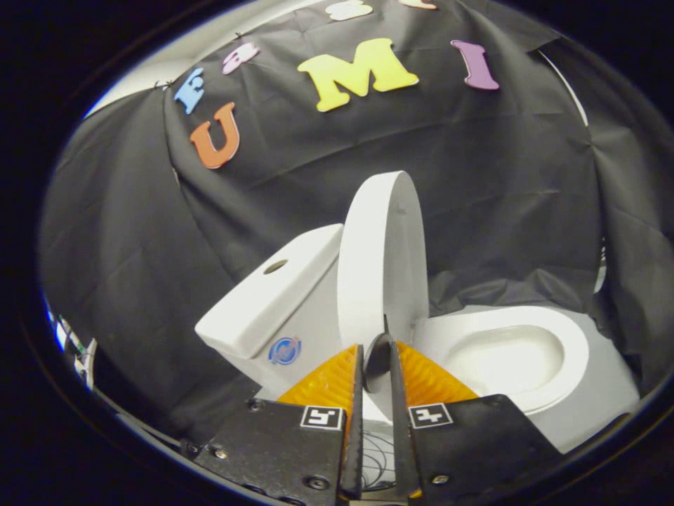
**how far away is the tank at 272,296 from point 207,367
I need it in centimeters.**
roughly 112.1 centimetres

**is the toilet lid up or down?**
up

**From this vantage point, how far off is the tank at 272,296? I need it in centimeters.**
roughly 28.0 centimetres

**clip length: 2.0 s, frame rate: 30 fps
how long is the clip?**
the clip is 2.0 s long.

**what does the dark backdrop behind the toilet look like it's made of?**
black fabric

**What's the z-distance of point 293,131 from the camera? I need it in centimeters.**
roughly 75.6 centimetres

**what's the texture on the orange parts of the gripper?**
ridged, with raised lines

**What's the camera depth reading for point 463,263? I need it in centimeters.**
roughly 93.3 centimetres

